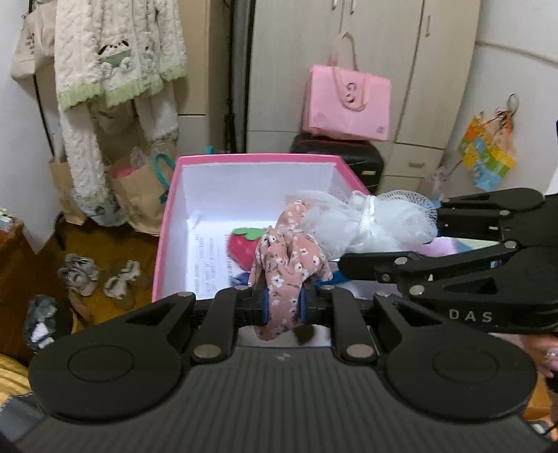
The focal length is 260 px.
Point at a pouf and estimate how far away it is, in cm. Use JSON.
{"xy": [369, 222], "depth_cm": 14.7}
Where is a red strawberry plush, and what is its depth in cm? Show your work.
Pixel: (243, 244)
Opposite edges: (235, 263), (249, 227)
Span in the image = √((249 − 235)² + (263 − 227)²) = 39 px
Physical span ≈ 4.5 cm
Distance = focal length × physical span ÷ span in the image = 260 × 4.5 ÷ 39 = 30.0 cm
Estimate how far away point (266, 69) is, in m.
0.86
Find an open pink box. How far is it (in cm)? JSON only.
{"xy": [167, 222], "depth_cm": 20.6}
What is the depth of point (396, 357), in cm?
5.3
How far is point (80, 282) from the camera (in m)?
0.85
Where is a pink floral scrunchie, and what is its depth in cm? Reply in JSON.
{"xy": [289, 265], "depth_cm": 12.3}
